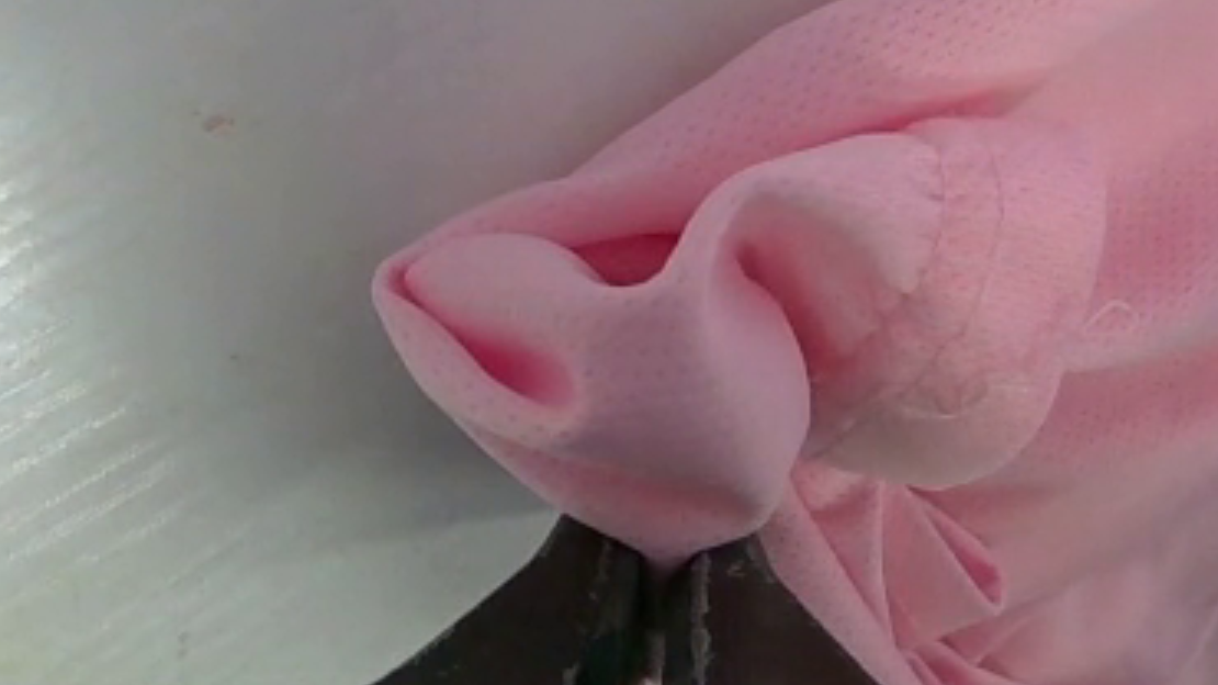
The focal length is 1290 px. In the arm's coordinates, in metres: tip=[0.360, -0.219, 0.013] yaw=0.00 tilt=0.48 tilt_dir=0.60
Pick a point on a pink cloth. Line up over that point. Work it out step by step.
Pink cloth: pixel (1180, 291)
Spot straight below the gripper: (662, 465)
Offset right in the picture ≈ 0.060 m
Offset up in the picture ≈ 0.017 m
Picture right, in the arm's axes = (cos(yaw), sin(yaw)) = (cos(0.00), sin(0.00)) = (1.000, 0.000)
Picture up, in the arm's axes = (-sin(yaw), cos(yaw)) = (0.000, 1.000)
Move = offset right · picture right + offset up · picture up = 0.060 · (1.000, 0.000) + 0.017 · (0.000, 1.000) = (0.060, 0.017) m
New position = tip + move = (0.360, -0.219) + (0.060, 0.017) = (0.420, -0.202) m
Length of the move = √(0.060² + 0.017²) = 0.062 m
Lined up to begin with (within 0.02 m)? 0.062 ≥ 0.02, so no
